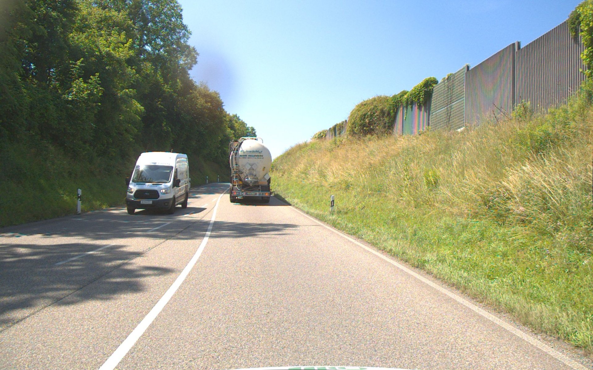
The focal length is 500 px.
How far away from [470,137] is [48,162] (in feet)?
63.4

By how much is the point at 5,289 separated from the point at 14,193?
531 inches

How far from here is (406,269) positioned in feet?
28.6

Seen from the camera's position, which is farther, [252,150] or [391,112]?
[391,112]

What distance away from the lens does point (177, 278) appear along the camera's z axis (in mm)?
8071

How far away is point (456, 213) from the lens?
13978 mm

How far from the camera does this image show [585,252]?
309 inches

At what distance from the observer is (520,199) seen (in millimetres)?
11151

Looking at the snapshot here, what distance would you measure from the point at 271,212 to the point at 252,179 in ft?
19.8

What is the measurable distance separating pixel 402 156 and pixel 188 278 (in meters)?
16.8

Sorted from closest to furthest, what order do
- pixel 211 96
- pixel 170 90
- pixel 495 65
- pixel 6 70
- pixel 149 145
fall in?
1. pixel 6 70
2. pixel 495 65
3. pixel 149 145
4. pixel 170 90
5. pixel 211 96

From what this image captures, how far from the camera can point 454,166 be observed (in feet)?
57.4

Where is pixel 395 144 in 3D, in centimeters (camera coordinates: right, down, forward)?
(550, -210, 2920)

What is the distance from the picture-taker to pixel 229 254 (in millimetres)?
10643

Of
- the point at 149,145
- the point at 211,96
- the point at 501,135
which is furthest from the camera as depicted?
the point at 211,96

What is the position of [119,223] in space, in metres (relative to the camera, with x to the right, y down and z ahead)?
(-6.58, 1.44, 18.06)

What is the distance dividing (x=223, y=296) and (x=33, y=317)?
229 cm

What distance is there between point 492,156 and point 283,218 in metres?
8.08

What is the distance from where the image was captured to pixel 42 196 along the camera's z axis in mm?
20593

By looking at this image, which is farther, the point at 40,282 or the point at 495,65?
the point at 495,65

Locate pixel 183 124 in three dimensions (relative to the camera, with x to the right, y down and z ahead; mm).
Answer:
(-13403, -6217, 56576)

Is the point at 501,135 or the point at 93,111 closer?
the point at 501,135

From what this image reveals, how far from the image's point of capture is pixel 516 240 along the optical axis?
9808 mm
